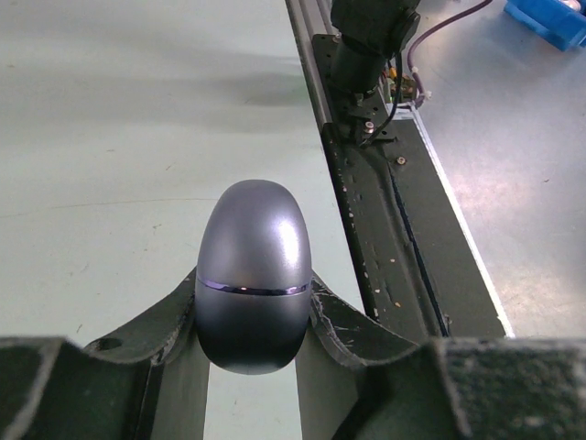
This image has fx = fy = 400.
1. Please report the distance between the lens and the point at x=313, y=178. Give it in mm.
432 mm
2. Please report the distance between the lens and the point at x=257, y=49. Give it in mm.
534 mm
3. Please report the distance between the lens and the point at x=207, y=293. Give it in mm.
100 mm
